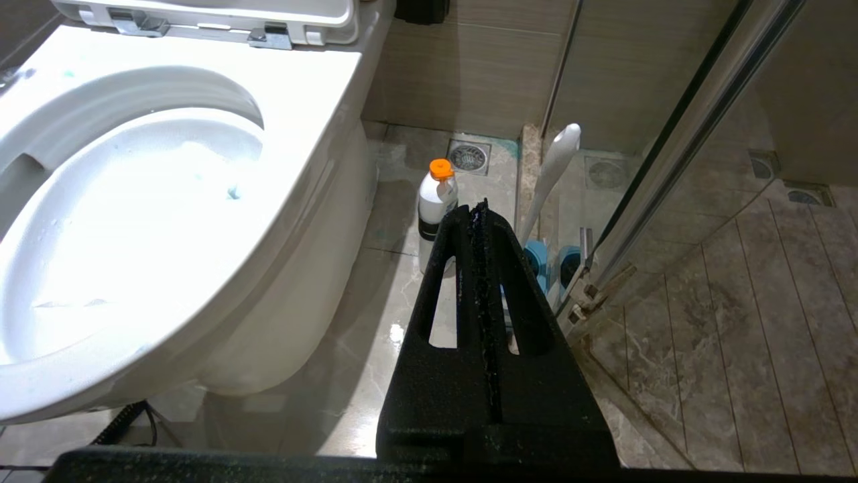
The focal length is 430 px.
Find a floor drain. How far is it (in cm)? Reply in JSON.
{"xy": [466, 153], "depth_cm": 99.4}
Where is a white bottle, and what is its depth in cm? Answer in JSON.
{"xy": [439, 190], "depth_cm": 63.4}
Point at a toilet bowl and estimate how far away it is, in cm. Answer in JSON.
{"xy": [189, 175], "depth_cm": 61.7}
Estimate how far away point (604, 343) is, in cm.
73.7
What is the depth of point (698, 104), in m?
0.271
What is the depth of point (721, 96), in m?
0.259
